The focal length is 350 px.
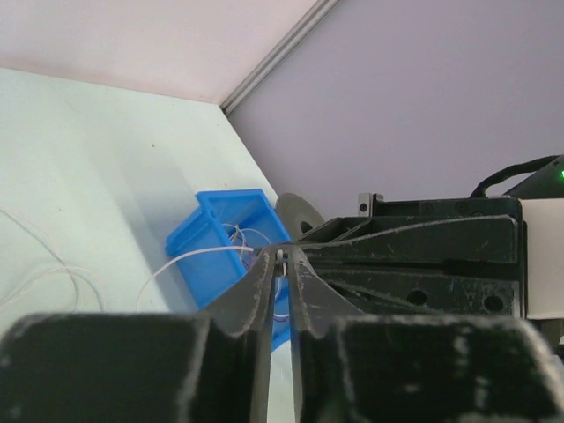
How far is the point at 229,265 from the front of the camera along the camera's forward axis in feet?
1.488

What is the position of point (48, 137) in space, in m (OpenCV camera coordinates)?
(-0.326, -0.106, 0.469)

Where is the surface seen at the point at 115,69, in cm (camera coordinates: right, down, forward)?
(-30.3, -26.0, 61.1)

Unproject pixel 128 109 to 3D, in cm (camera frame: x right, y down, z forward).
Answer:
(-28.8, -19.2, 62.8)

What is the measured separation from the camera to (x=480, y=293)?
0.160m

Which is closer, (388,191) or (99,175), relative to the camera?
(99,175)

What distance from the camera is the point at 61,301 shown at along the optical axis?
0.369m

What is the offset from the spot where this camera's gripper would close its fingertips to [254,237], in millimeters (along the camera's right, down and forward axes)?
(-51, 22, 445)

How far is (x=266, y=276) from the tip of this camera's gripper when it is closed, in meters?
0.039

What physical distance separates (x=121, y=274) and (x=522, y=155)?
2.487 feet

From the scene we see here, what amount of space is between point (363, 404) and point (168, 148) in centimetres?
67.4

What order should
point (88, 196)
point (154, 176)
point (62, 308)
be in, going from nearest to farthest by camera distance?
point (62, 308) → point (88, 196) → point (154, 176)

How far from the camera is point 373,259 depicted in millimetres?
172

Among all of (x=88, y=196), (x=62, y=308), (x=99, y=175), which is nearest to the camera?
(x=62, y=308)

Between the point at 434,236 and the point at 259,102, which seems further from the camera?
the point at 259,102

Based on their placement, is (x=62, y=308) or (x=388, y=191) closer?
(x=62, y=308)

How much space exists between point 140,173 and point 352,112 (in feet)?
1.660

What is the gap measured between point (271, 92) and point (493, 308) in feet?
2.746

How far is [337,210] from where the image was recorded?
88.0 cm

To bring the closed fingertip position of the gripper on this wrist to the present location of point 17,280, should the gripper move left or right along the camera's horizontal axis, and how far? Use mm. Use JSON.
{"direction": "left", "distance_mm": 273}

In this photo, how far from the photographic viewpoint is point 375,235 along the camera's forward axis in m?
0.173

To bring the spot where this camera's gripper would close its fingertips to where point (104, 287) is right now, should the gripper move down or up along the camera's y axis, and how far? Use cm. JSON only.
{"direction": "down", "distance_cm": 7.1}

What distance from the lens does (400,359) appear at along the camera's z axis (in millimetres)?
32

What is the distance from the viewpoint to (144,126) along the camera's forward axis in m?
0.635

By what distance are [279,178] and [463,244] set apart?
0.785 meters

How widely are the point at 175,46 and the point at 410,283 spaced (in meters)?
0.656

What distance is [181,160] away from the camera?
0.662 metres
